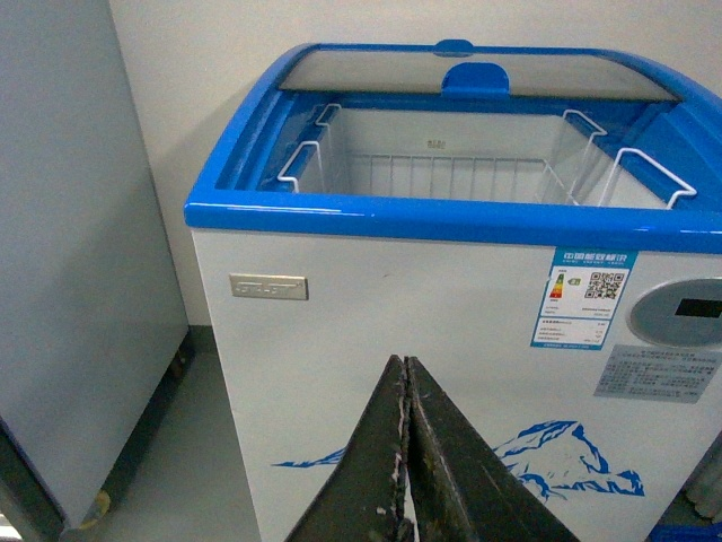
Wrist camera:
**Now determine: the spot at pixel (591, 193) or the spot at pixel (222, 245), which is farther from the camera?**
the spot at pixel (591, 193)

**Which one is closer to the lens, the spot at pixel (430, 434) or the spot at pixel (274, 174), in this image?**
the spot at pixel (430, 434)

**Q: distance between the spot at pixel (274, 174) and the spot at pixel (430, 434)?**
422mm

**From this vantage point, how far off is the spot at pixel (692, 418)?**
426mm

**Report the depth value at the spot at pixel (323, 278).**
378mm

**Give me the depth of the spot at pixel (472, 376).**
420mm

